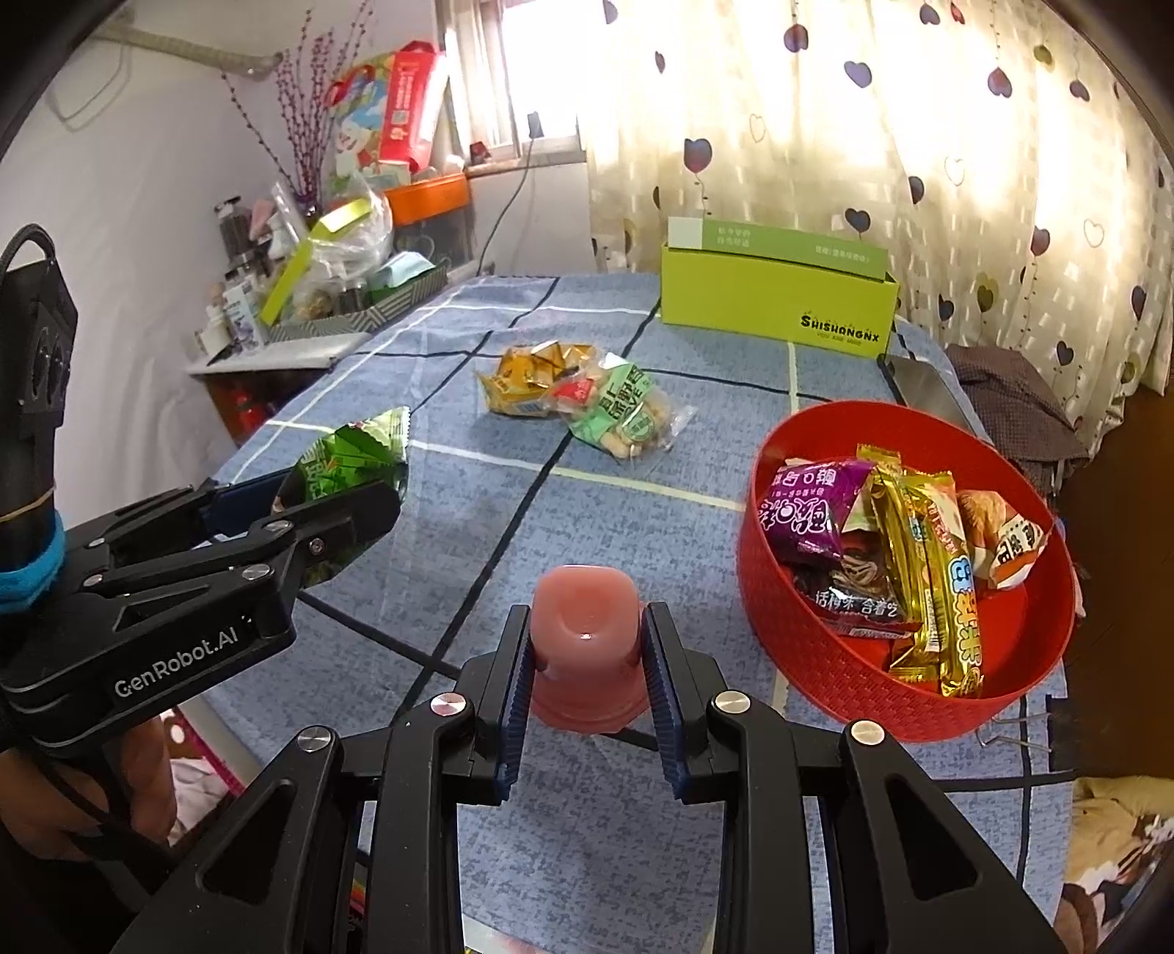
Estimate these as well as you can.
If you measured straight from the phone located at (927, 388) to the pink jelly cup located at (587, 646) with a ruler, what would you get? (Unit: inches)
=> 17.8 in
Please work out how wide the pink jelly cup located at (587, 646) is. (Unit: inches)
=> 1.0 in
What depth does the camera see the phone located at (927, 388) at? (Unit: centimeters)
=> 35.0 cm
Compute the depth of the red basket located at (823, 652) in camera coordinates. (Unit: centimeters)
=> 15.4 cm
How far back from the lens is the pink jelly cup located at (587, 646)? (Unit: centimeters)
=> 9.7 cm
